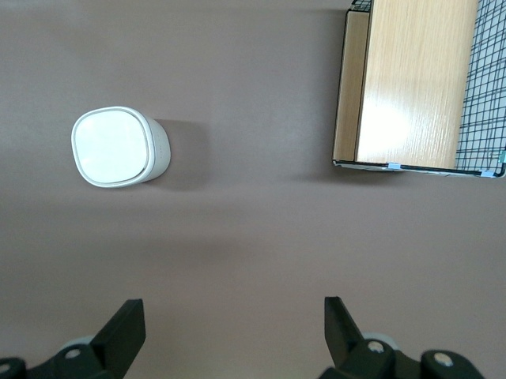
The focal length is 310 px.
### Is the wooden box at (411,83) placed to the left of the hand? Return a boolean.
false

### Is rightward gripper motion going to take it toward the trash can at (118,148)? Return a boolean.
false

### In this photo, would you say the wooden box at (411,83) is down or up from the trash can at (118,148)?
up

